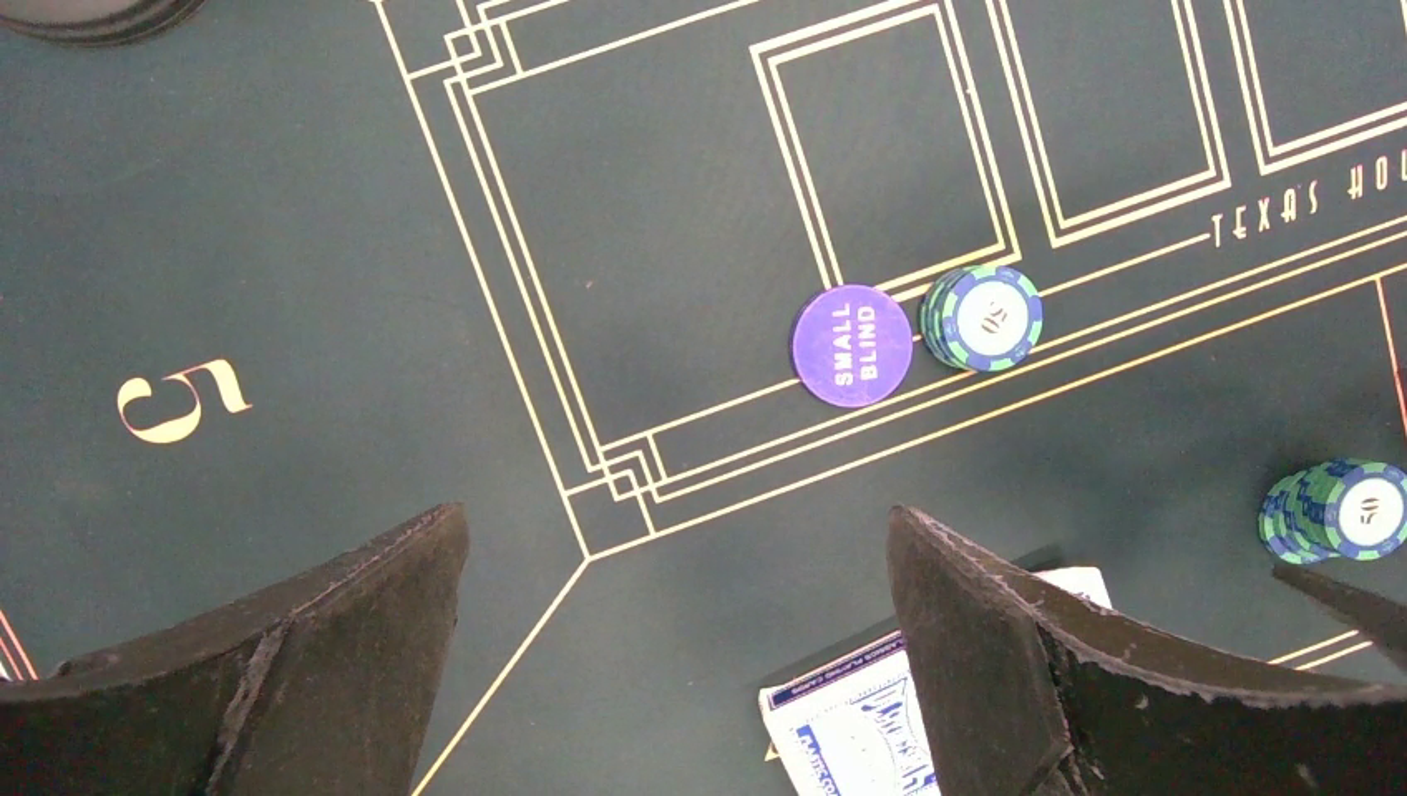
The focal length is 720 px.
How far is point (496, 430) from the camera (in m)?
0.272
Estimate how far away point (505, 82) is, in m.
0.257
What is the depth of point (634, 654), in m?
0.287
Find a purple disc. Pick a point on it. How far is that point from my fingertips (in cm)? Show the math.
Where the fingertips would meet: at (676, 521), depth: about 14.8 cm
Purple disc: at (851, 335), depth: about 27.5 cm
Forward = object depth - fingertip depth = 27.5 - 14.8 = 12.7 cm
Right of the fingertips: about 6.1 cm
Down from the fingertips: about -5.1 cm
Distance = sqrt(forward^2 + right^2 + down^2) = sqrt(12.7^2 + 6.1^2 + (-5.1)^2) = 15.0 cm
